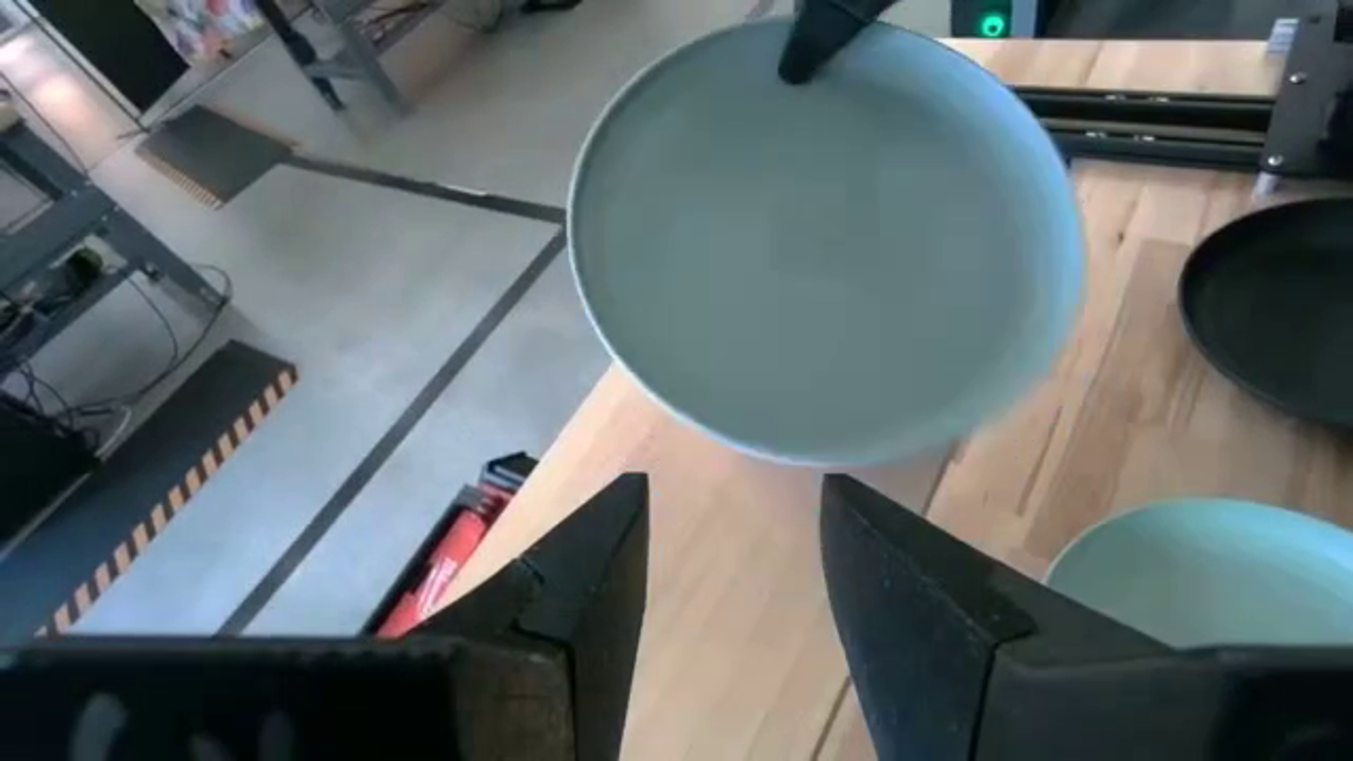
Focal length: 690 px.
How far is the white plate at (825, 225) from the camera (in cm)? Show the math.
True span ≈ 18.6 cm
Edges: (571, 242), (1081, 242)
Span in pixels = 1081 - 571 = 510 px
Depth = focal length * true span / span in pixels = 690 * 18.6 / 510 = 25.2 cm
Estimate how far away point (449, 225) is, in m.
2.541
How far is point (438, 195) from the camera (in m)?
2.694
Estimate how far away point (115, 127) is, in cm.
388.0
